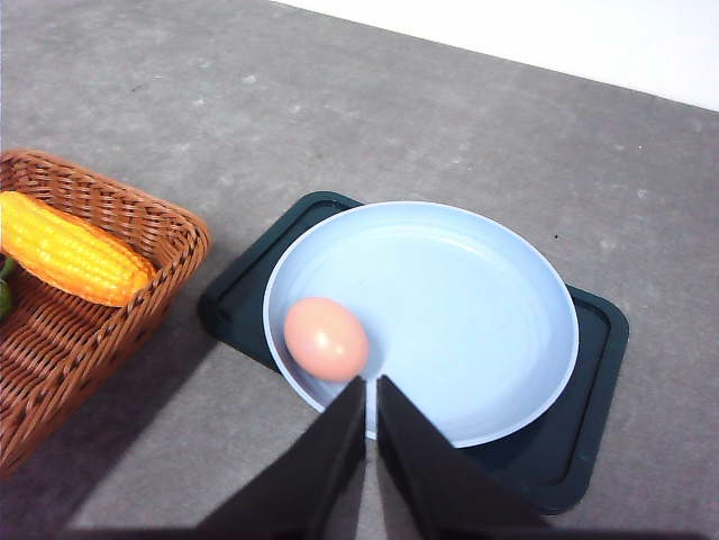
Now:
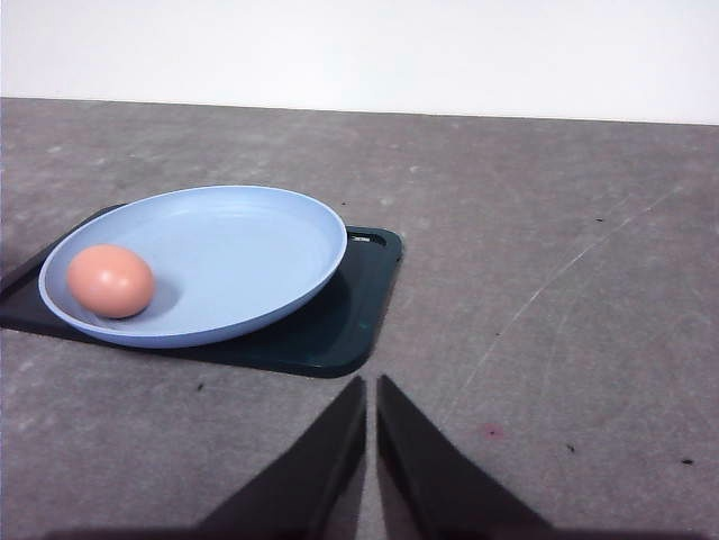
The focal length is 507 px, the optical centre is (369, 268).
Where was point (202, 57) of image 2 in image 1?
out of view
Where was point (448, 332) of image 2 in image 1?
[675, 484]
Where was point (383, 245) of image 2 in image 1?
[607, 327]
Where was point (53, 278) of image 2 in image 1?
[274, 310]
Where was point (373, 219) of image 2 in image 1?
[591, 272]
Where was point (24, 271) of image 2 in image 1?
[240, 271]
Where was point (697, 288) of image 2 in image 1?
out of view
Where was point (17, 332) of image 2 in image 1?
[234, 350]
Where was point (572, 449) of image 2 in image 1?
out of view
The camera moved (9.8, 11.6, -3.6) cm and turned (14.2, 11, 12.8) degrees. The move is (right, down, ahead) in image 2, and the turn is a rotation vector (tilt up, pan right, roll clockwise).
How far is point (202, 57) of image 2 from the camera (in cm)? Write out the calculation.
Same point in image 1: out of view, so can't triangulate
Depth ≈ 71.6 cm
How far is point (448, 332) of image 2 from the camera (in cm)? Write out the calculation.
Same point in image 1: (675, 484)
Lens distortion: small
Corrected for the turn = (675, 484) rotated by (-14.2, -11, -12.8) degrees = (636, 550)
Parallax in y = 550 - 332 = 218 px
Pixels from centre = 550 - 268 = 282 px
Depth = (focal length · move down - pixels from centre · move ahead) / parallax = (507 · 11.6 - 282 · (-3.6)) / 218 = (5881.2 - (-1015.2)) / 218 = 6896.4 / 218 = 31.6 cm
